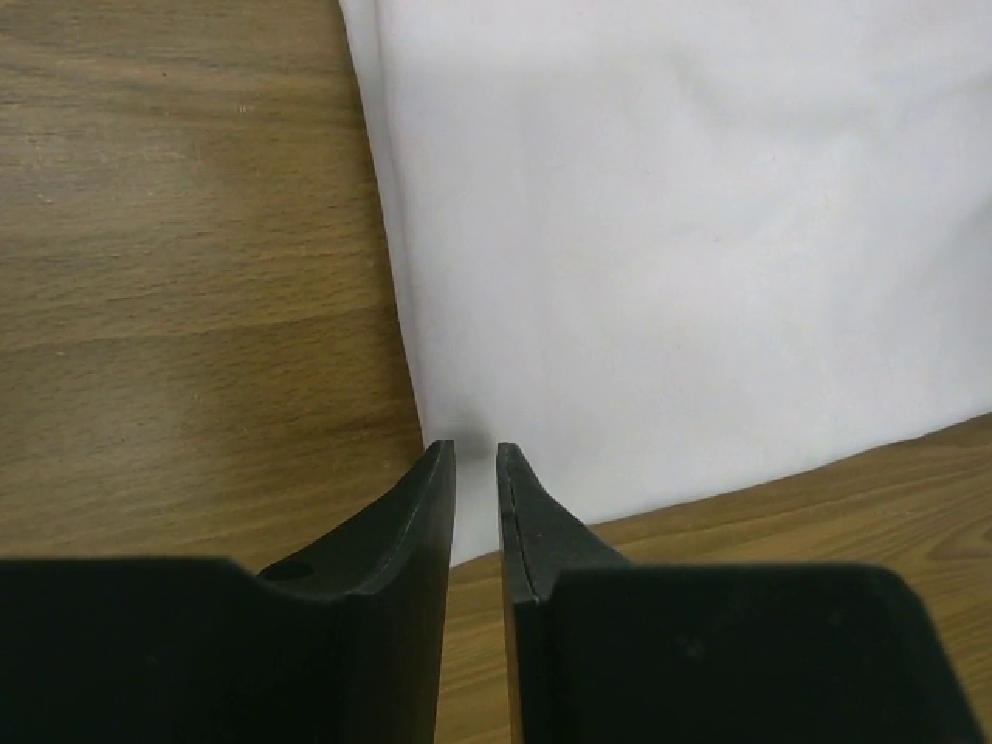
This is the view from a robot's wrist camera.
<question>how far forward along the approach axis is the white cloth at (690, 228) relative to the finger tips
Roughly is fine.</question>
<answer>~2 in</answer>
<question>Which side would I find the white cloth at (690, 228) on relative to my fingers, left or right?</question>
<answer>right</answer>
